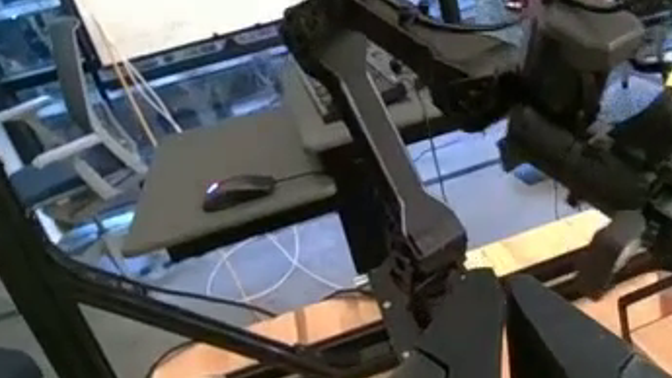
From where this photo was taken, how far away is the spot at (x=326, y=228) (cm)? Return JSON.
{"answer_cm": 290.5}
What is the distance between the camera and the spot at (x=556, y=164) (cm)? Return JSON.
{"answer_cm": 43.0}
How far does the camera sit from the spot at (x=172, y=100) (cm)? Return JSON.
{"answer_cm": 335.1}
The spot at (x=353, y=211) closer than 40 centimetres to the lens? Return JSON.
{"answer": false}
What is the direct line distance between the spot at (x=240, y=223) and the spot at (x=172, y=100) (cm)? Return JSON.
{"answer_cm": 240.5}
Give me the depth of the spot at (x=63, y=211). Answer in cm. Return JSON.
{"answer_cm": 293.0}
